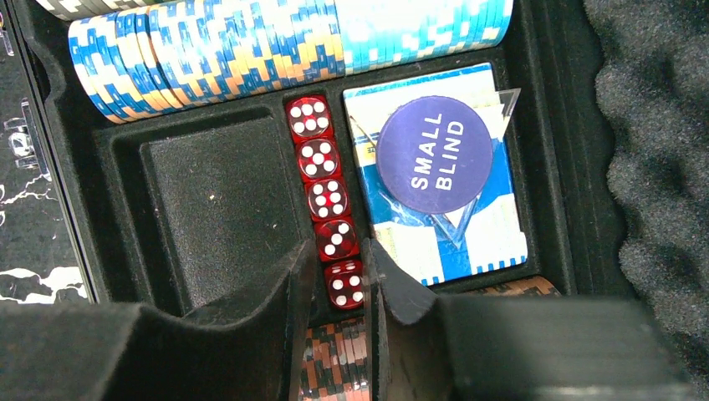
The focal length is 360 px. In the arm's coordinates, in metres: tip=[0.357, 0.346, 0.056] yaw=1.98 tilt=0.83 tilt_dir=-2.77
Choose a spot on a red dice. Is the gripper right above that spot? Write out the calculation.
Red dice: pixel (343, 273)
Going straight down, the gripper lands at: (336, 244)
Error right in the image ≈ 0.003 m
Error up in the image ≈ -0.013 m
Image right, in the arm's axes = (cos(yaw), sin(yaw)) = (cos(1.98), sin(1.98)) = (-0.398, 0.917)
Image up, in the arm's axes = (-sin(yaw), cos(yaw)) = (-0.917, -0.398)
Move = error right × image right + error up × image up = 0.003 × (-0.398, 0.917) + (-0.013) × (-0.917, -0.398) = (0.011, 0.008) m
Goal = tip + move = (0.357, 0.346) + (0.011, 0.008) = (0.368, 0.354) m
Distance to move = √(0.011² + 0.008²) = 0.014 m
Lined up (within 0.02 m)? 0.014 < 0.02, so yes
